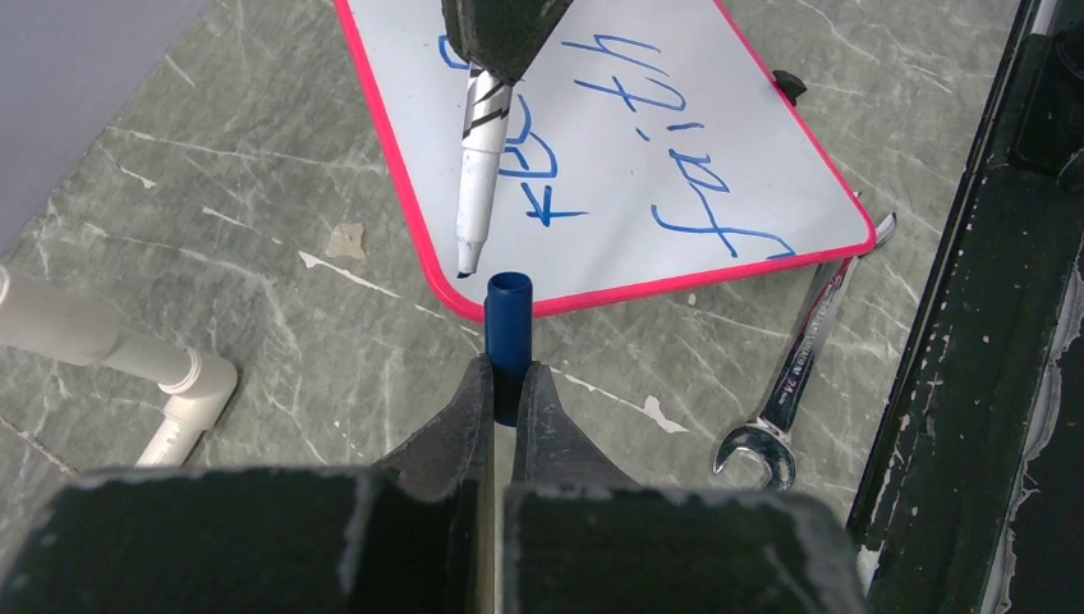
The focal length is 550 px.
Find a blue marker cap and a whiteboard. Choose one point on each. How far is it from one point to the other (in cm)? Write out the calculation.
Blue marker cap: at (509, 297), depth ~ 13.1 cm
Whiteboard: at (671, 188), depth ~ 29.4 cm
Difference in the image plane ~ 9.9 cm
Depth difference = 29.4 - 13.1 = 16.3 cm
Total distance = sqrt(difference in the image plane**2 + depth difference**2) = sqrt(9.9**2 + 16.3**2) = 19.1 cm
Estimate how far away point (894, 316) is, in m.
0.355
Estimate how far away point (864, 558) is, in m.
0.312
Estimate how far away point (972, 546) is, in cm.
30.4
